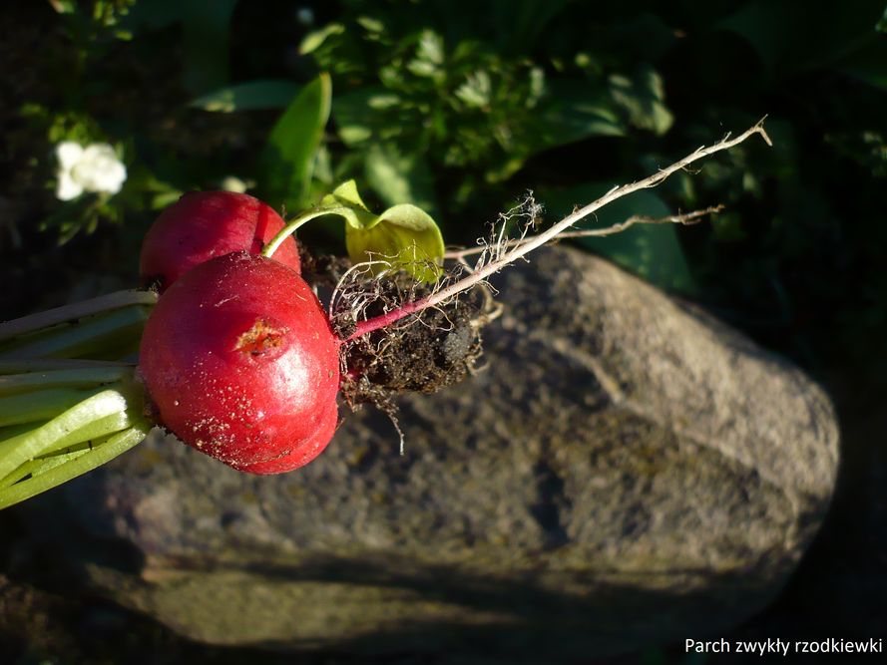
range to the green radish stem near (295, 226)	17.9 cm.
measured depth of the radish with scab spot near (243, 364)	16.4 cm.
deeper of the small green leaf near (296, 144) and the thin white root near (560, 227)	The small green leaf.
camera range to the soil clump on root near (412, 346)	18.9 cm.
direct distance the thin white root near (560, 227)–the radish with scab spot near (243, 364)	5.9 cm.
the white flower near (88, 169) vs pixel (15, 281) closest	The white flower near (88, 169).
